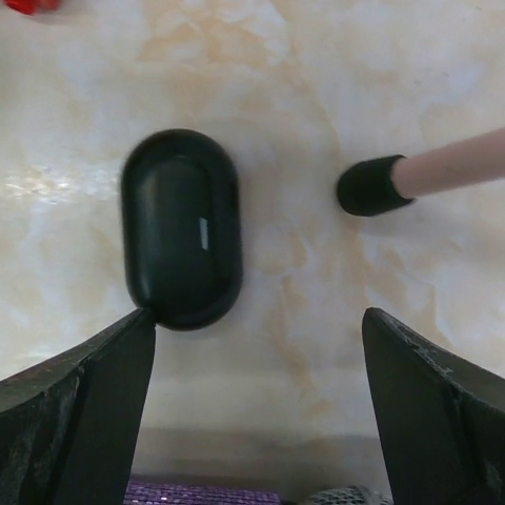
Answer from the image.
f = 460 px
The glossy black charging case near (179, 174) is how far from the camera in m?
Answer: Roughly 0.14 meters.
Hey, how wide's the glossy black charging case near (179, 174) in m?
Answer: Roughly 0.04 meters.
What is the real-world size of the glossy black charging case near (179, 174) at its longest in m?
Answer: Roughly 0.07 meters.
